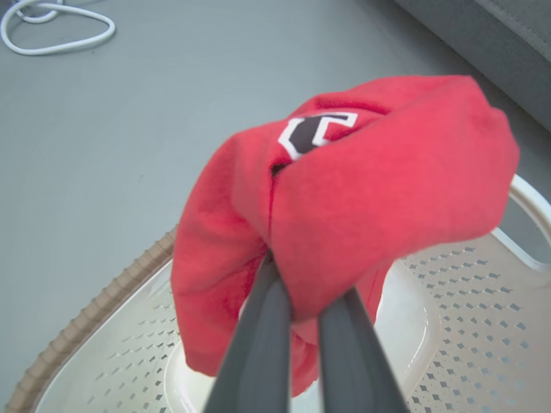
Q1. I'd like the distance from the camera to point (429, 119). Measure in centimeters. No need to be exact.
A1. 7

Q2. Ranking point (25, 125) and point (264, 199) by distance from the camera, which comes out farther?
A2. point (25, 125)

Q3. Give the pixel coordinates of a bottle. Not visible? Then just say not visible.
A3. not visible

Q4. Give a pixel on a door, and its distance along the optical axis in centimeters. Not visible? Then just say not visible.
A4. not visible

Q5. Measure point (73, 119) to the red garment at (386, 178), straight line. Measure in centimeters. No need to be exact. Not visible? Then just say not visible.
A5. 42

